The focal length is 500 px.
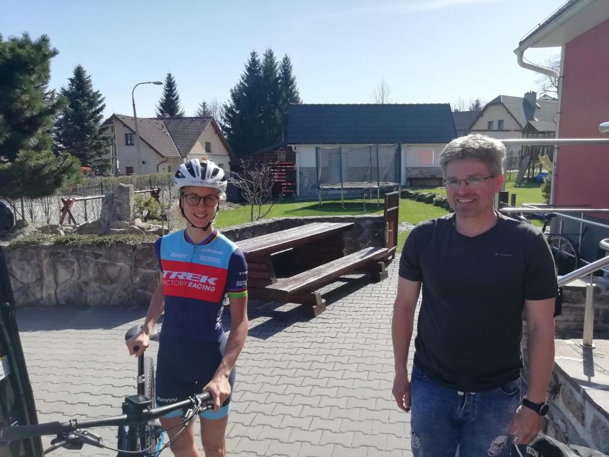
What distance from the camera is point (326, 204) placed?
2159 cm

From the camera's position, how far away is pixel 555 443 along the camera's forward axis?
206 centimetres

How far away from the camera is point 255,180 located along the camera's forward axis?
16.0 m

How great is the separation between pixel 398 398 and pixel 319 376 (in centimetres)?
238

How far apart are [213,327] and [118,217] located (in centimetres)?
772

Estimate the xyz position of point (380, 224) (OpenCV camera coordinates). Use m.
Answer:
(1.54, -0.09, 10.05)

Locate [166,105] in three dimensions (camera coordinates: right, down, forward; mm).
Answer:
(-17783, -15871, 64125)

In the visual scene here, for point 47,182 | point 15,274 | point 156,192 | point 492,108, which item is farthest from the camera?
point 492,108

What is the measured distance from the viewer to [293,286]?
6.21m

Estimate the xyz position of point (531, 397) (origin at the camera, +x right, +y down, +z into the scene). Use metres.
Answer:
(0.95, 0.71, 2.08)

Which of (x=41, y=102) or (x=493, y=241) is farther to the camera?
(x=41, y=102)

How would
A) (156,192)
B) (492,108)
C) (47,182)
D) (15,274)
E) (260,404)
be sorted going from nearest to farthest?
1. (260,404)
2. (15,274)
3. (47,182)
4. (156,192)
5. (492,108)

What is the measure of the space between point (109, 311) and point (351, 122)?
2769 cm

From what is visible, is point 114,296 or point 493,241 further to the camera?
point 114,296

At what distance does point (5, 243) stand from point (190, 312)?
593 cm

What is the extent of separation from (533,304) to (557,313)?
0.67 metres

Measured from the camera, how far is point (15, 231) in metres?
9.99

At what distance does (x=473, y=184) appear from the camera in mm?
2111

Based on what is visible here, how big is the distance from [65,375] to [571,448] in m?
4.48

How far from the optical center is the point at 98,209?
16609 mm

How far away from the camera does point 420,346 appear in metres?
2.37

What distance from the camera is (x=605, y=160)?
7582mm

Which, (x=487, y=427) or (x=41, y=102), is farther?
(x=41, y=102)
